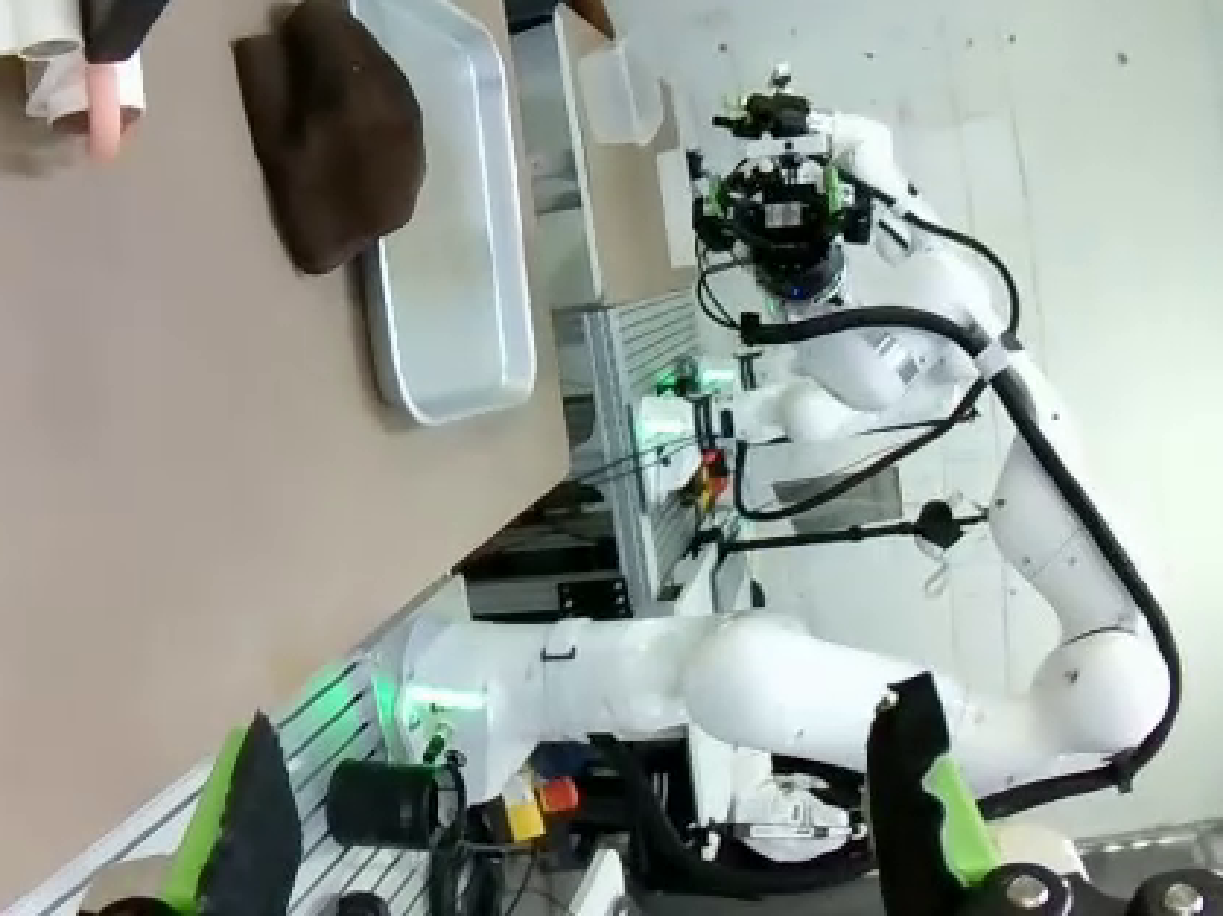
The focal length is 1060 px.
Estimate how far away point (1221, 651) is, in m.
3.279
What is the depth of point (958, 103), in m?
3.404
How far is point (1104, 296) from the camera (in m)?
3.310
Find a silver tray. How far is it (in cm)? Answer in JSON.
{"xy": [445, 284], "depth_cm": 88.0}
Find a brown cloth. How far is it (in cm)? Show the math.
Position in the image: (334, 112)
Edge pixels: (302, 3), (369, 242)
Apparent size = sqrt((369 - 302)^2 + (242 - 3)^2) = 248 px
Physical size: about 16.1 cm
Distance = focal length * physical size / apparent size = 1060 * 16.1 / 248 = 68.8 cm
